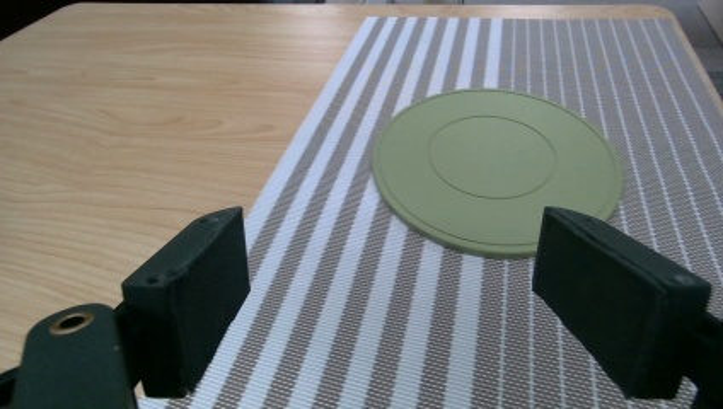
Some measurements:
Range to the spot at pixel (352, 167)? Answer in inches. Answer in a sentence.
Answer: In this image, the depth of the spot at pixel (352, 167) is roughly 10.4 inches.
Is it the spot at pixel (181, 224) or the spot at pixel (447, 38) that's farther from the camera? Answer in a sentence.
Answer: Comparing how far the spot at pixel (181, 224) and the spot at pixel (447, 38) are from the camera, the farther is the spot at pixel (447, 38).
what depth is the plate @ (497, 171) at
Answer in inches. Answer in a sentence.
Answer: The camera is separated from the plate @ (497, 171) by 9.6 inches.
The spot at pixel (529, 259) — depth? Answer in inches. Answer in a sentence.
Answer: The depth at the spot at pixel (529, 259) is 8.0 inches.
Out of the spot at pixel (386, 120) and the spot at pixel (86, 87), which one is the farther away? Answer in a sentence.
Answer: For the spot at pixel (386, 120) versus the spot at pixel (86, 87), the deeper object is the spot at pixel (86, 87).
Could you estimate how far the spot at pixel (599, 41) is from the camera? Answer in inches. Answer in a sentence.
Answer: The estimated depth of the spot at pixel (599, 41) from the camera is 13.5 inches.
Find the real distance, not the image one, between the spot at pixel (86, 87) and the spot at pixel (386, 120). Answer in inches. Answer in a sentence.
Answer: The spot at pixel (86, 87) and the spot at pixel (386, 120) sit about 12.9 inches from each other.
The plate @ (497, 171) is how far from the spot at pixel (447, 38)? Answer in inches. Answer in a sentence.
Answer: The vector from the spot at pixel (447, 38) to the plate @ (497, 171) has a length of 7.8 inches.
